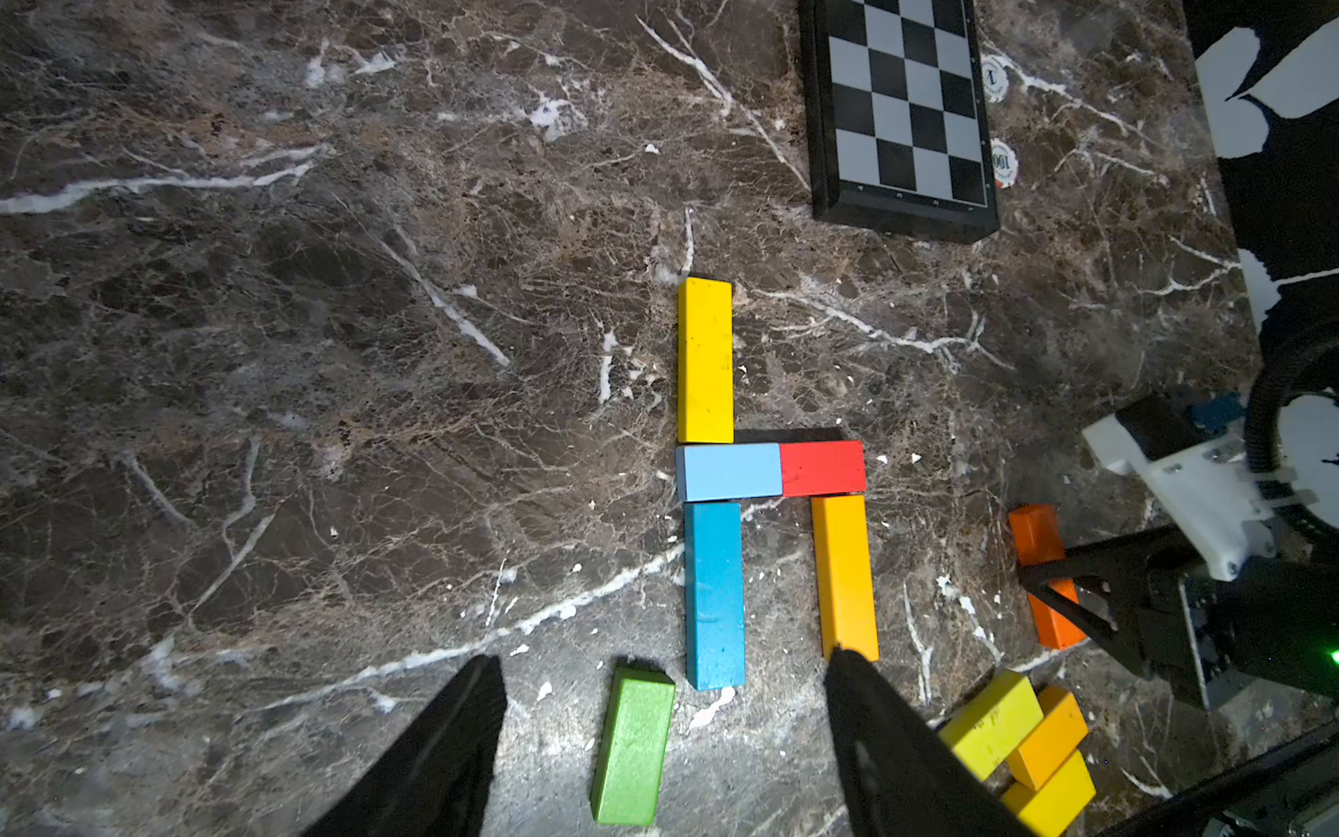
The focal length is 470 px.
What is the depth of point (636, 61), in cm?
30.1
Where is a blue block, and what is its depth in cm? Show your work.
Location: (713, 521)
Edge pixels: (686, 597), (743, 595)
Span in the image = sqrt((743 - 686)**2 + (597 - 595)**2) = 57 px
Real span ~ 3.2 cm
Distance from the camera = focal length * real span / span in the image = 470 * 3.2 / 57 = 26.4 cm
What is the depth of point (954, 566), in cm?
32.3
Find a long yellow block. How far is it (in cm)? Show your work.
Location: (839, 513)
Edge pixels: (818, 581), (871, 576)
Span in the image = sqrt((871 - 818)**2 + (581 - 576)**2) = 53 px
Real span ~ 3.3 cm
Distance from the camera = focal length * real span / span in the image = 470 * 3.3 / 53 = 29.3 cm
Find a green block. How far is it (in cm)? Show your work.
Location: (625, 794)
Edge pixels: (601, 743), (664, 753)
Span in the image = sqrt((664 - 601)**2 + (753 - 743)**2) = 64 px
Real span ~ 3.2 cm
Distance from the camera = focal length * real span / span in the image = 470 * 3.2 / 64 = 23.5 cm
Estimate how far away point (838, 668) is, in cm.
9.0
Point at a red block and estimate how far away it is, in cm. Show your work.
Location: (820, 466)
Edge pixels: (821, 442), (825, 494)
Span in the image = sqrt((825 - 821)**2 + (494 - 442)**2) = 52 px
Real span ~ 3.0 cm
Distance from the camera = focal length * real span / span in the image = 470 * 3.0 / 52 = 27.1 cm
